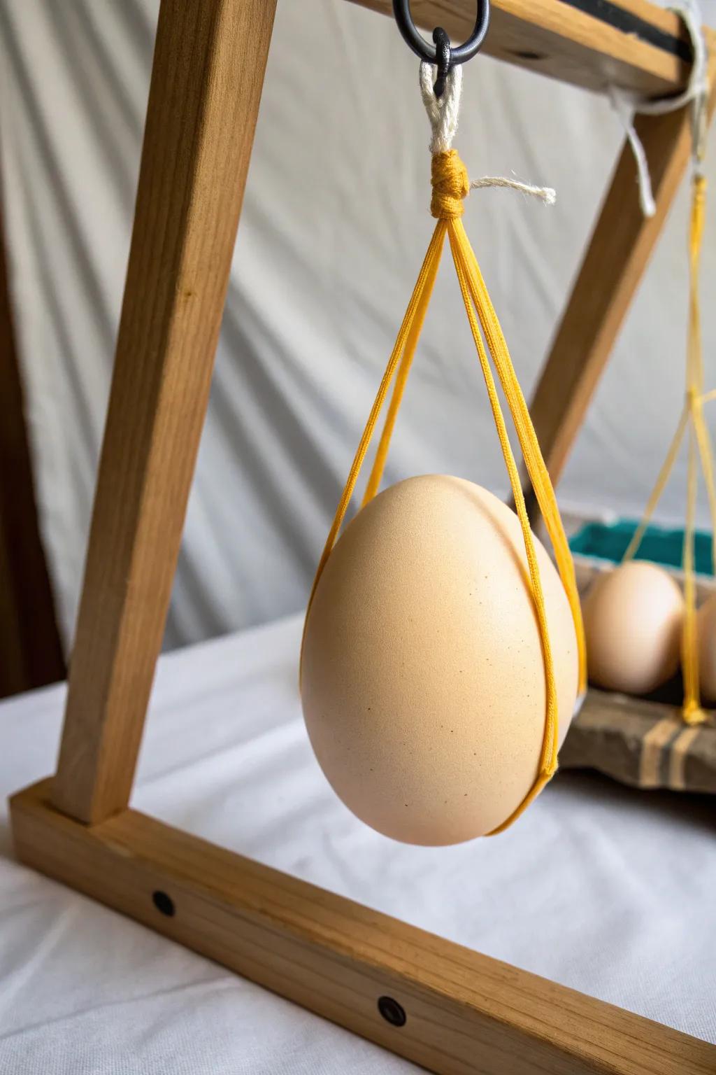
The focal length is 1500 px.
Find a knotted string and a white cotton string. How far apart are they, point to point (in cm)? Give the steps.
Knotted string: at (505, 375), depth ≈ 23.7 cm
White cotton string: at (449, 128), depth ≈ 22.7 cm
Gap in the image plane ≈ 3.8 cm
Depth gap = 23.7 - 22.7 = 1.0 cm
Distance = √(gap in the image plane² + depth gap²) = √(3.8² + 1.0²) = 3.9 cm
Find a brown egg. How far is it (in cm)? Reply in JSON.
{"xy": [434, 662], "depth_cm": 23.4}
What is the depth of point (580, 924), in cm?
29.9
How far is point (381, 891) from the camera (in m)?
0.308
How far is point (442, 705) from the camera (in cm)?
23.4
